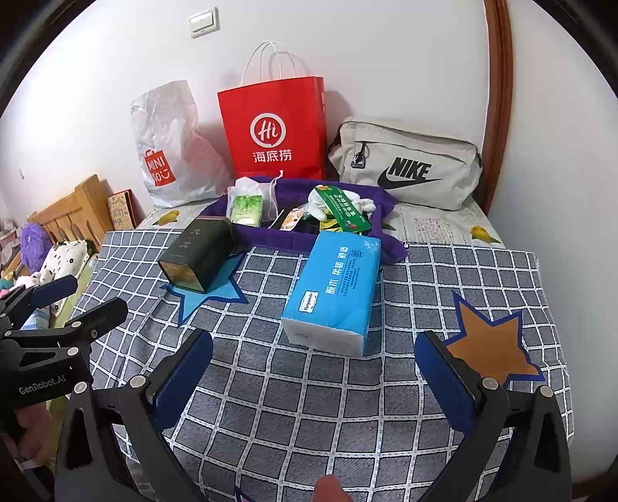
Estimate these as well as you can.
Operator: Would light from a torch held at the orange star have to travel left or right across the picture to reach the blue tissue pack?
Robot: Left
Operator: Which half of a non-mirrored copy of this photo contains the part of the dark green tin at pixel [199, 256], left or right?
Robot: Left
Operator: Looking at this photo, which side of the blue tissue pack holds the orange star, left or right?
Robot: Right
